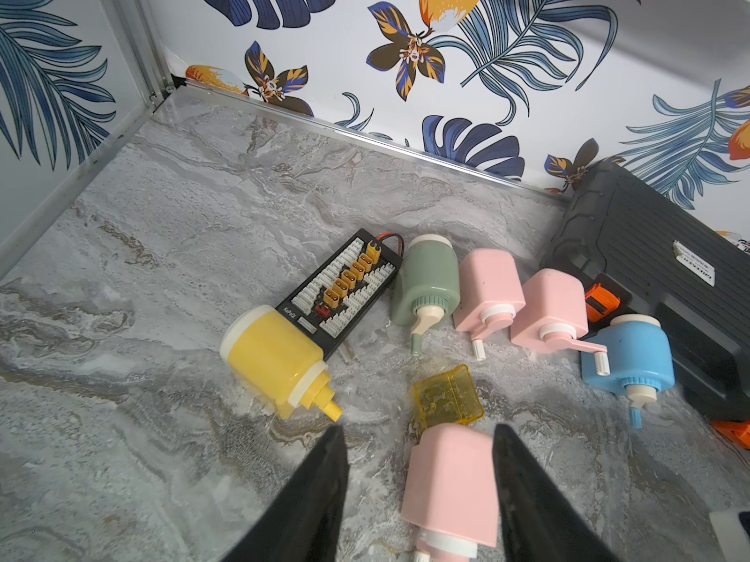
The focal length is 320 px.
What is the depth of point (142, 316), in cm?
28.4
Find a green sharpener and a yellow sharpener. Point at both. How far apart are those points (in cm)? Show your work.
Green sharpener: at (422, 284), depth ≈ 29.0 cm
Yellow sharpener: at (274, 362), depth ≈ 22.0 cm
Offset across the image ≈ 11.4 cm
Depth offset = 29.0 − 22.0 = 7.0 cm
Straight-line distance = √(offset across the image² + depth offset²) = √(11.4² + 7.0²) = 13.4 cm
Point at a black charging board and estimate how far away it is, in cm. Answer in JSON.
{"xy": [347, 283], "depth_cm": 33.5}
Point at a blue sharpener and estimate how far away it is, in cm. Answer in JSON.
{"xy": [625, 350], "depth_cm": 33.3}
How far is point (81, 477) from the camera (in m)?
0.223
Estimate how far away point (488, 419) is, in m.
0.326
